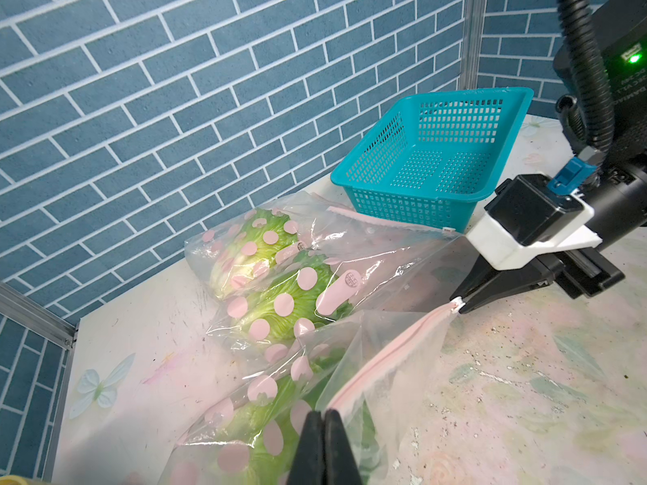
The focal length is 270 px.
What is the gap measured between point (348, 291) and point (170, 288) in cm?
42.3

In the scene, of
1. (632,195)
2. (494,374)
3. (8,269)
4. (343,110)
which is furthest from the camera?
(343,110)

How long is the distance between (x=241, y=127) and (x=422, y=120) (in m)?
0.417

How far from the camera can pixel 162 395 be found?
397mm

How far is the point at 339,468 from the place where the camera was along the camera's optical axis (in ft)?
0.208

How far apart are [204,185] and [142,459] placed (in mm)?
455

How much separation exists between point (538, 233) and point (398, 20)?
699 mm

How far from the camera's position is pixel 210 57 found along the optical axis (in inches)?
19.65

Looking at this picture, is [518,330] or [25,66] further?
[25,66]

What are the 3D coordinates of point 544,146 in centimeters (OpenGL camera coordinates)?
(44.5, 18.0, -56.0)

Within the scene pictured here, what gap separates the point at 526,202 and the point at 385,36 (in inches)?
26.12

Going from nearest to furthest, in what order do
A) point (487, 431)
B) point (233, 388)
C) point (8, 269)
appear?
point (487, 431) → point (233, 388) → point (8, 269)

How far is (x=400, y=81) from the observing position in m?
0.747

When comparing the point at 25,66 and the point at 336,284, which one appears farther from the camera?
the point at 25,66

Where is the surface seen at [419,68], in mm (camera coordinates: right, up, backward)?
(260, 437, -764)

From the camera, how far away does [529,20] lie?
642 mm

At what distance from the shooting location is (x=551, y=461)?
0.797 feet

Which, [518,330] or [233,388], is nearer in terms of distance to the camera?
[518,330]

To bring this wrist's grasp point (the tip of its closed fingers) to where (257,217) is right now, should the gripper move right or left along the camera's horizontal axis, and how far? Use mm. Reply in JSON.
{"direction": "left", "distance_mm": 117}

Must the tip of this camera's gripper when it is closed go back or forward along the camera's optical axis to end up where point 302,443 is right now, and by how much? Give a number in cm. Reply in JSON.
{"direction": "back", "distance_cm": 1.9}

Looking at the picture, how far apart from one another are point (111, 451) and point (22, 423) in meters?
0.226

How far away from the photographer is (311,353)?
0.920 feet

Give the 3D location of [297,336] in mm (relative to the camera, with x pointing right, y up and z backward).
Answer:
(-29, -101, -301)

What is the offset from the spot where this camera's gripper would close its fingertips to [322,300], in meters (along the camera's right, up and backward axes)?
(-0.002, -0.008, -0.219)

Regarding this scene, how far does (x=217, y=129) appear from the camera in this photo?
21.92 inches

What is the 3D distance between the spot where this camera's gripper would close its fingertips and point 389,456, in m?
0.239

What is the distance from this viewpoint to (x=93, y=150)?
467 mm
